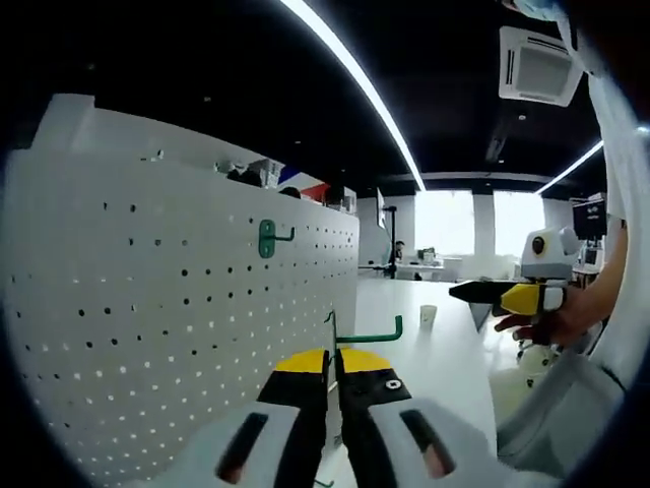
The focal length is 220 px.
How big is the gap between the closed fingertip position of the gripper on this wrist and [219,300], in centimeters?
12.1

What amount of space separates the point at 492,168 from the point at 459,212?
60.29 inches

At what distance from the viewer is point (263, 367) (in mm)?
235

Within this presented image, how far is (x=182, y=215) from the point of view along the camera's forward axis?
15.0 centimetres

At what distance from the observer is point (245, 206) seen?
0.693 feet

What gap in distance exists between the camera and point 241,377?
0.202m

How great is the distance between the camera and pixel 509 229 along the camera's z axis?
13.708ft

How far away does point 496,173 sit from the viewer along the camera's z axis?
3.776 meters

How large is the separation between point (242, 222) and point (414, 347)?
2.028 ft

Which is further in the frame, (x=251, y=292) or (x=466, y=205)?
(x=466, y=205)

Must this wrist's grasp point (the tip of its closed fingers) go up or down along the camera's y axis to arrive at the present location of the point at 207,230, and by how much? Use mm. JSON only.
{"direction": "up", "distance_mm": 67}

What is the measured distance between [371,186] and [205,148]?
4076mm

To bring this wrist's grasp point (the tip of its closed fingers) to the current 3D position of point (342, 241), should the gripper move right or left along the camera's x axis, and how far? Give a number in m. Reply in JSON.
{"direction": "right", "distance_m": 0.029}

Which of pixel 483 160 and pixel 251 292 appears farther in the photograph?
pixel 483 160

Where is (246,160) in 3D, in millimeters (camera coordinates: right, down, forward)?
(-1257, -1344, 2918)

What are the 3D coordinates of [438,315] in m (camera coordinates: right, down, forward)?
(0.505, 0.310, 0.863)

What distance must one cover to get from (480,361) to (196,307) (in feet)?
2.171

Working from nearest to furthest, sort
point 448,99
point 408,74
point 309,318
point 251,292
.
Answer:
point 251,292
point 309,318
point 408,74
point 448,99

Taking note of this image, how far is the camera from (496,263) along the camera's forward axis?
169.90 inches

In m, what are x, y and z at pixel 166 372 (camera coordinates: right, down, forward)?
(-0.146, 0.111, 0.126)

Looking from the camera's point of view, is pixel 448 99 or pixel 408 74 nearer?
pixel 408 74

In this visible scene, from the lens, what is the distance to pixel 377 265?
216.3 cm

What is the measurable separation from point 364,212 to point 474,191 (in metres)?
3.150

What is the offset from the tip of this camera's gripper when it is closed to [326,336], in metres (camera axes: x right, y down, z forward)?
(-0.001, 0.108, 0.243)

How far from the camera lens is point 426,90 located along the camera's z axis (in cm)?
195.5

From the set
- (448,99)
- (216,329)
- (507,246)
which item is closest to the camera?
(216,329)

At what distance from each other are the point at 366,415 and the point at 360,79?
2201 mm
